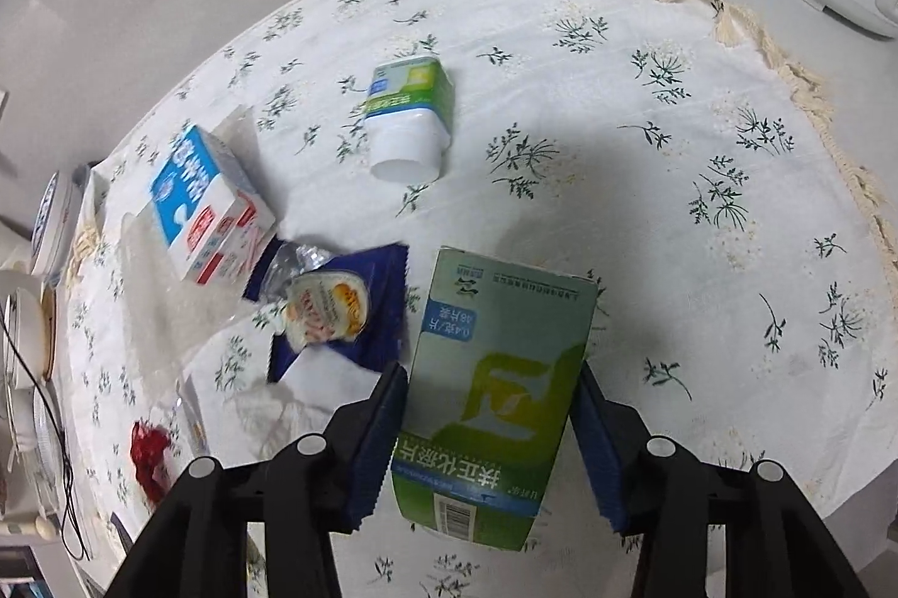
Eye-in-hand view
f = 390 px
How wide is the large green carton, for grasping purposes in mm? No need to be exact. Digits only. 45
